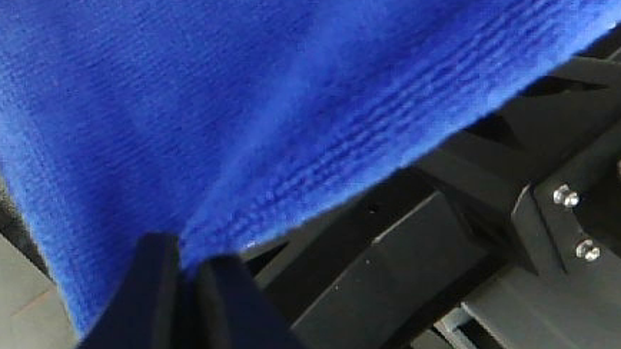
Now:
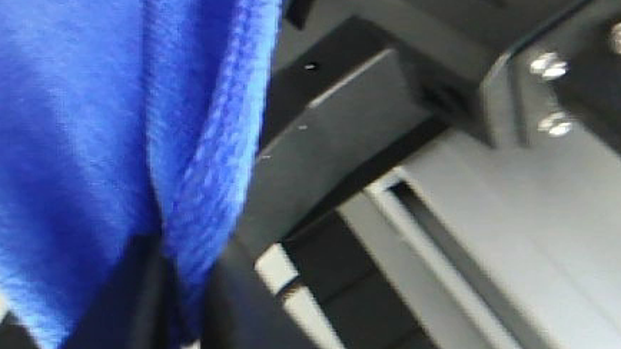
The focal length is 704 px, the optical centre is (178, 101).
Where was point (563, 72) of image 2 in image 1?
[576, 201]
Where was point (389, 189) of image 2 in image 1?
[459, 328]
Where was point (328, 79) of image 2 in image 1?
[388, 219]
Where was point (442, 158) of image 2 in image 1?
[503, 293]
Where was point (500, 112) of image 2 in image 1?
[534, 239]
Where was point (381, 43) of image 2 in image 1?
[431, 188]
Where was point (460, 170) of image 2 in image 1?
[521, 305]
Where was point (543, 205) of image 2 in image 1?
[601, 335]
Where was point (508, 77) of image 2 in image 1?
[534, 207]
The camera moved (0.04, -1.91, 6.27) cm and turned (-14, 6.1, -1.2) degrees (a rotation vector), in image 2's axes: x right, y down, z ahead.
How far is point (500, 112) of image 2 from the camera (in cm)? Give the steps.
Same point in image 1: (534, 239)
Lens distortion: small
Corrected for the turn = (534, 239) rotated by (14, -6.1, 1.2) degrees = (438, 69)
Shift in x = 438 - 500 = -62 px
Pixels from centre = 438 - 178 = 260 px
Depth = (focal length * move right - pixels from centre * move ahead) / shift = (704 * 0.04 - 260 * 6.27) / (-62) = (28.16 - 1630.2) / (-62) = -1602.04 / (-62) = 25.8 cm
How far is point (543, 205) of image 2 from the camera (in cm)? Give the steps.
Same point in image 1: (601, 335)
Lens distortion: small
Corrected for the turn = (601, 335) rotated by (14, -6.1, 1.2) degrees = (485, 155)
Shift in x = 485 - 543 = -58 px
Pixels from centre = 485 - 178 = 307 px
Depth = (focal length * move right - pixels from centre * move ahead) / shift = (704 * 0.04 - 307 * 6.27) / (-58) = (28.16 - 1924.89) / (-58) = -1896.73 / (-58) = 32.7 cm
